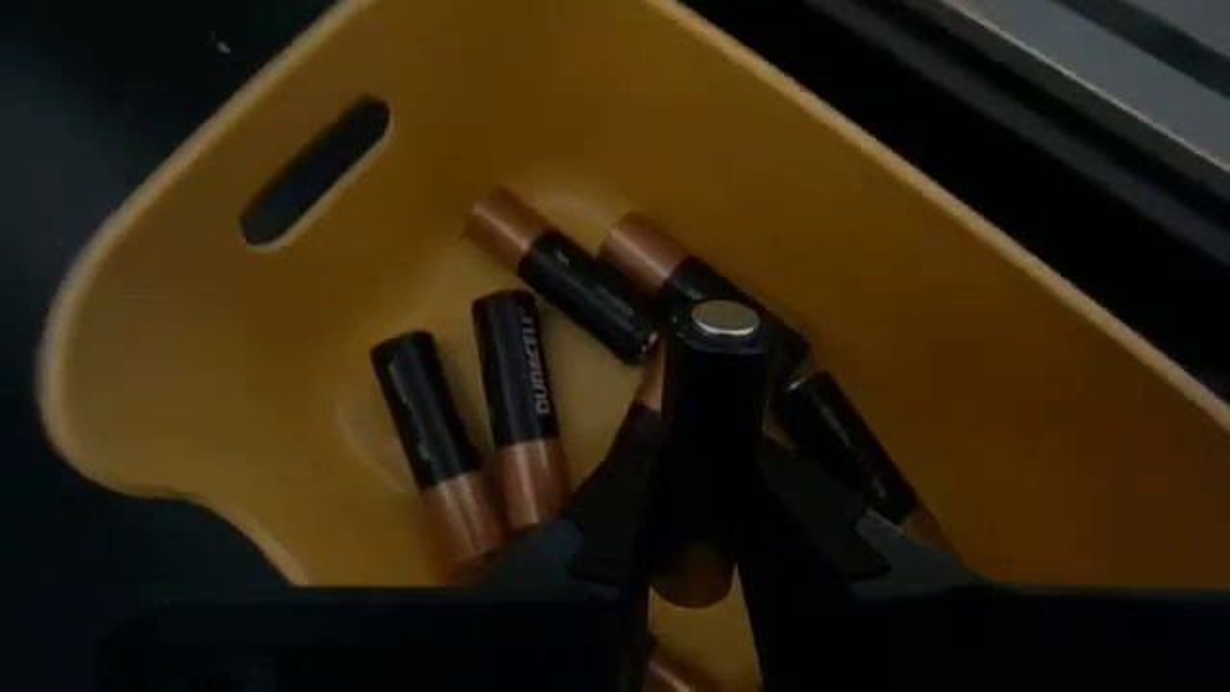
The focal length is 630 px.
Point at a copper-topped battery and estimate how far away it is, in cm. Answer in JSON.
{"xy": [590, 295], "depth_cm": 13.1}
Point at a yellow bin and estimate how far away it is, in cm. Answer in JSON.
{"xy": [590, 102], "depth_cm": 12.3}
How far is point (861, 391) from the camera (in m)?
0.127
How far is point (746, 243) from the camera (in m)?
0.121
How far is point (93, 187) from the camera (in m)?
0.156
